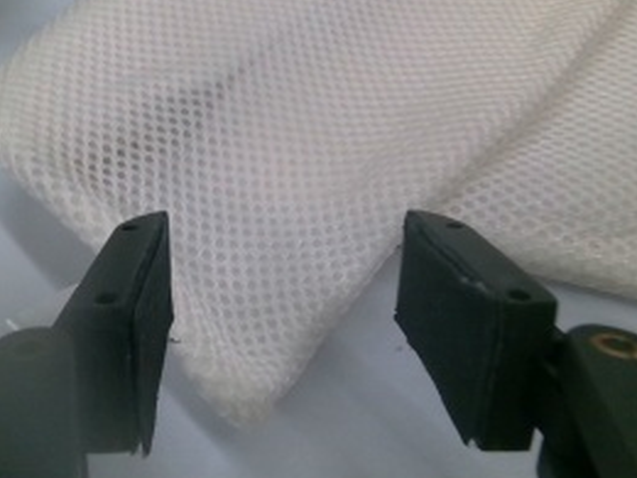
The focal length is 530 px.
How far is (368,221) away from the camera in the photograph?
15.3 cm

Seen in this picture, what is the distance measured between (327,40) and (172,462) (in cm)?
14.6

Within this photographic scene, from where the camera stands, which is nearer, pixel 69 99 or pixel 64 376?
pixel 64 376

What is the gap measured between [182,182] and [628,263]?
0.128 meters

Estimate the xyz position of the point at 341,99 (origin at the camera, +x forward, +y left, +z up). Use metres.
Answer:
(0.182, -0.007, 0.047)

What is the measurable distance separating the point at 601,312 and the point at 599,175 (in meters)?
0.045

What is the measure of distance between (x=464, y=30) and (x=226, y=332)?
14.6 centimetres

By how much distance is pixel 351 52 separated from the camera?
0.191 m

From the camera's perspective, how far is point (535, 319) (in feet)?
0.244

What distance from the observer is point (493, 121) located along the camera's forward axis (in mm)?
180

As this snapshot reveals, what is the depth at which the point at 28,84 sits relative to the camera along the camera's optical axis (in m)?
0.156

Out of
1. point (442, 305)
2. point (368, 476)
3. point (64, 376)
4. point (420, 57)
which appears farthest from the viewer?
point (420, 57)

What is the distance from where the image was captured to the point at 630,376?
67 millimetres

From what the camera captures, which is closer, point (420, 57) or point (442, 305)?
point (442, 305)

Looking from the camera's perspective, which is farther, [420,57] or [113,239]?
[420,57]

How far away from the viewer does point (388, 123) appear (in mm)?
179

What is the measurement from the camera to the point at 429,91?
0.614 ft

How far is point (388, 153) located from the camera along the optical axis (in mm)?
172

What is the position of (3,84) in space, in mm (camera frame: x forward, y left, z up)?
(155, 100, 49)

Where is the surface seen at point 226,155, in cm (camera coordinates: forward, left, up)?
(16.4, 2.9, 2.6)

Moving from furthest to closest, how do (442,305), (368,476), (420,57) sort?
(420,57) > (368,476) > (442,305)

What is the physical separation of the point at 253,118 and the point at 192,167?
0.088 ft

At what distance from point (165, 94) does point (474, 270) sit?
4.79 inches
